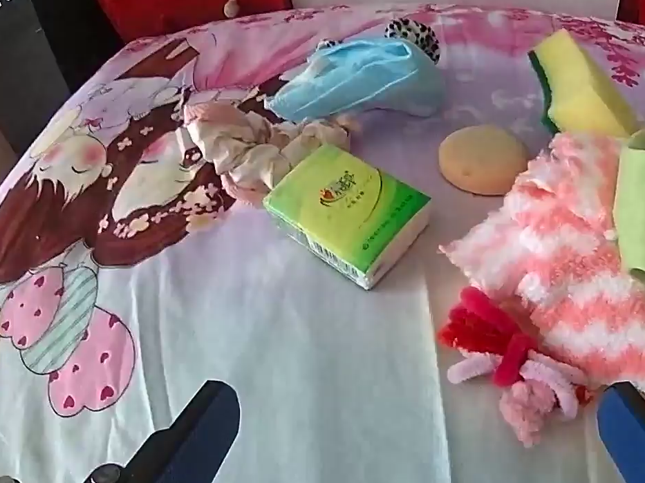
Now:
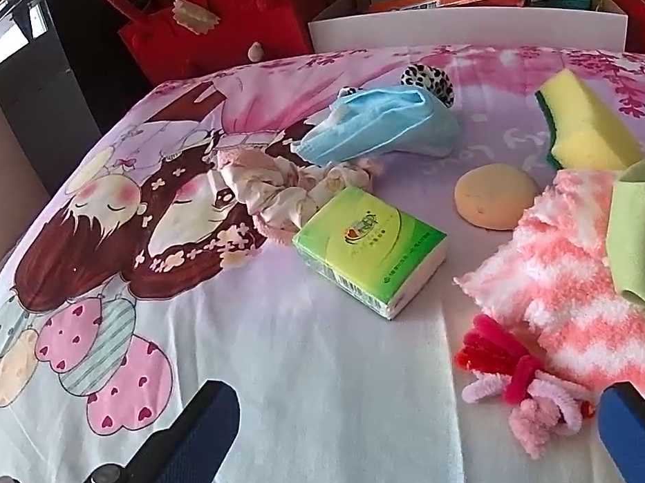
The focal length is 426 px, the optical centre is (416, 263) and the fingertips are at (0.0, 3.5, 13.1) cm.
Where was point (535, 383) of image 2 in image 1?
[528, 365]
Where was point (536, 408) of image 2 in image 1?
[529, 392]
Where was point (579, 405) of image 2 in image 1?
[575, 389]
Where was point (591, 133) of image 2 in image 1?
[591, 96]
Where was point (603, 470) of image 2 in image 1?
[599, 460]
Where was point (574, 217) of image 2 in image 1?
[577, 184]
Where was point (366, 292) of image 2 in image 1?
[342, 259]
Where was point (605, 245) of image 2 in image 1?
[611, 217]
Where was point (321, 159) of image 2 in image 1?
[296, 115]
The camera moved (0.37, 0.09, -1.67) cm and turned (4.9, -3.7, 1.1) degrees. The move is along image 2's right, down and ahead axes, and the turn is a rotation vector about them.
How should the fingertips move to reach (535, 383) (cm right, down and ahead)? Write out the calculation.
Same point in image 1: (528, 365)
Lens distortion: small
With the camera's turn undone = (528, 365) rotated by (-4.9, 3.7, -1.1) degrees = (564, 404)
Disparity in x = 564 - 535 = 29 px
Pixels from centre = 564 - 416 = 148 px
Depth = (focal length * move right - pixels from centre * move ahead) / disparity = (426 * 0.37 - 148 * (-1.67)) / 29 = (157.62 - (-247.16)) / 29 = 404.78 / 29 = 14.0 cm
Right of the camera: about 4.2 cm
Down from the camera: about 4.2 cm
Offset = (right, down, depth) - fingertips = (4.2, 4.2, 14.0) - (0.0, 3.5, 13.1) = (4.2, 0.7, 0.9) cm
Between the fingers? maybe
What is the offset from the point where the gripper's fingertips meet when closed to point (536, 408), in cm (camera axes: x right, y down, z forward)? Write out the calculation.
Same point in image 1: (529, 392)
Lens distortion: significant, but it mostly cancels in the depth
With the camera's turn undone = (529, 392) rotated by (-4.9, 3.7, -1.1) degrees = (566, 433)
Disparity in x = 566 - 536 = 30 px
Pixels from centre = 566 - 416 = 150 px
Depth = (focal length * move right - pixels from centre * move ahead) / disparity = (426 * 0.37 - 150 * (-1.67)) / 30 = (157.62 - (-250.5)) / 30 = 408.12 / 30 = 13.6 cm
Right of the camera: about 4.1 cm
Down from the camera: about 5.0 cm
Offset = (right, down, depth) - fingertips = (4.1, 5.0, 13.6) - (0.0, 3.5, 13.1) = (4.1, 1.5, 0.5) cm
Between the fingers? maybe
